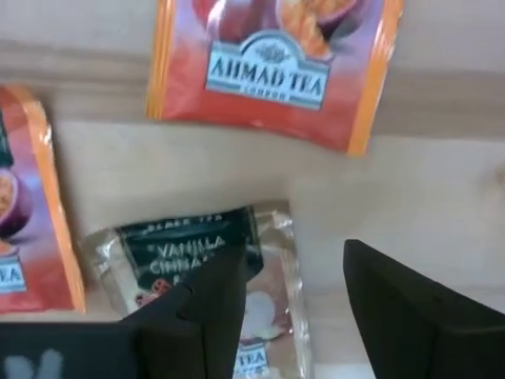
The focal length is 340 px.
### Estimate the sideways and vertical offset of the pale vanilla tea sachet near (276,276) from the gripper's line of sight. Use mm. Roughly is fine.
6 to the left / 12 down

